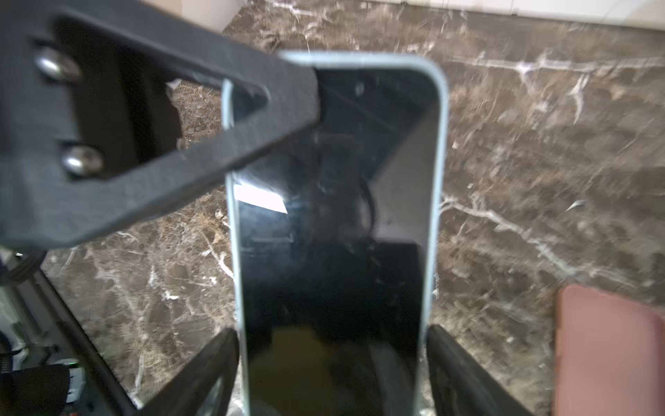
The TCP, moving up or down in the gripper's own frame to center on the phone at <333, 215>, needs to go 5 cm up.
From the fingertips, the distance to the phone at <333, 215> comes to 5 cm.
